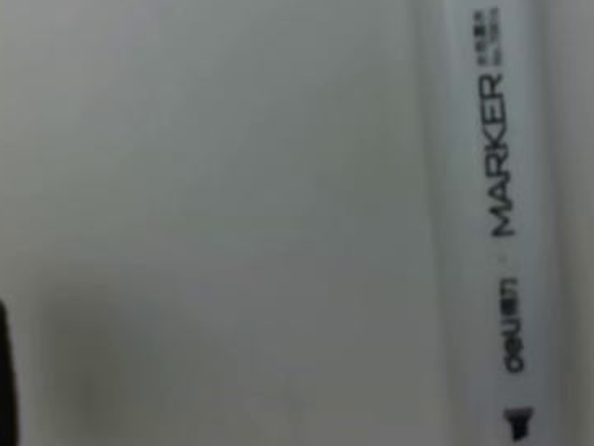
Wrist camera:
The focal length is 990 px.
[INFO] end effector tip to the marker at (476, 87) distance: 0.037 meters
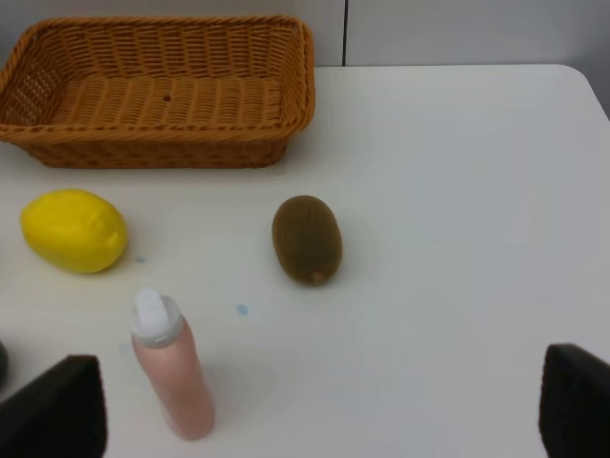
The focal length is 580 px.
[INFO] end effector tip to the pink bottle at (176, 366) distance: 0.211 meters
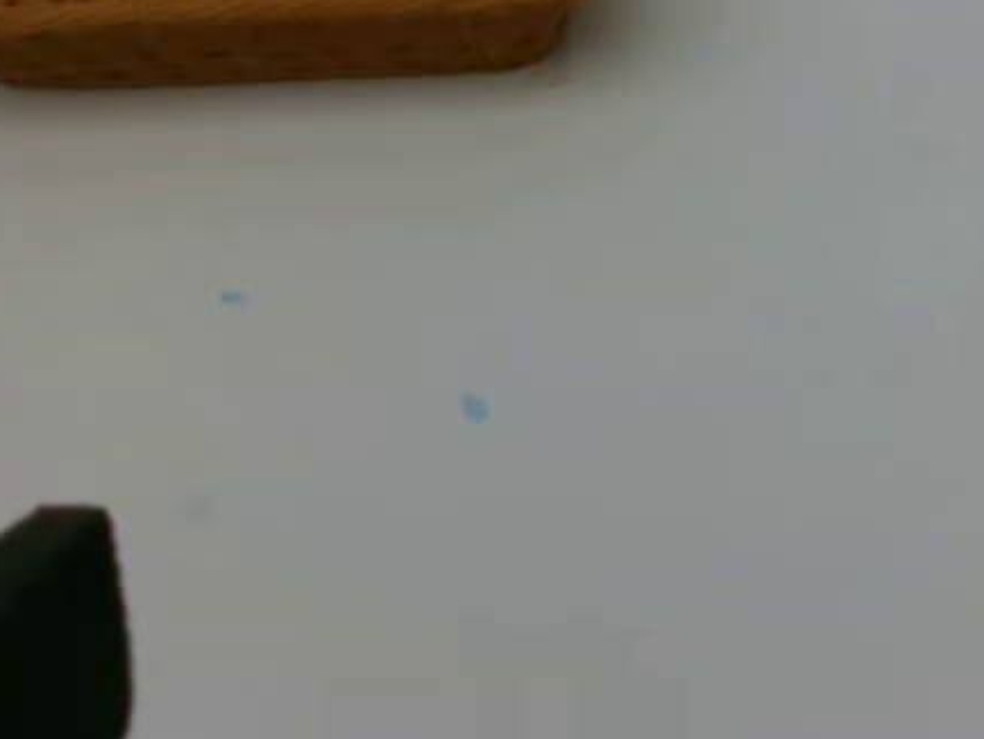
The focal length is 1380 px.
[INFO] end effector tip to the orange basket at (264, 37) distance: 0.436 meters
